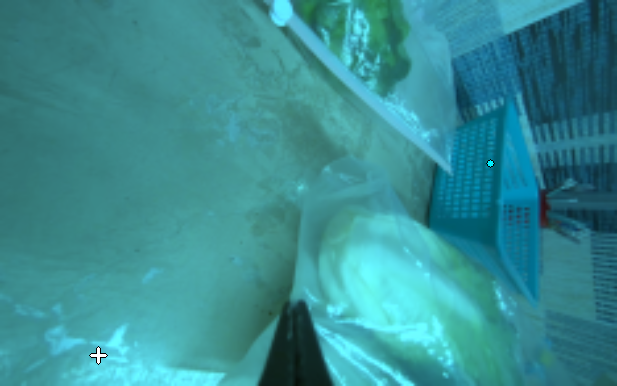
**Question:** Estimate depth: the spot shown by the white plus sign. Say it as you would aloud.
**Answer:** Thirteen centimetres

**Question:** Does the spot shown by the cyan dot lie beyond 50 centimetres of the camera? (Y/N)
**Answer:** N

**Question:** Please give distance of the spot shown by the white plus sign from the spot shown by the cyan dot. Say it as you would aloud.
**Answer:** Forty-eight centimetres

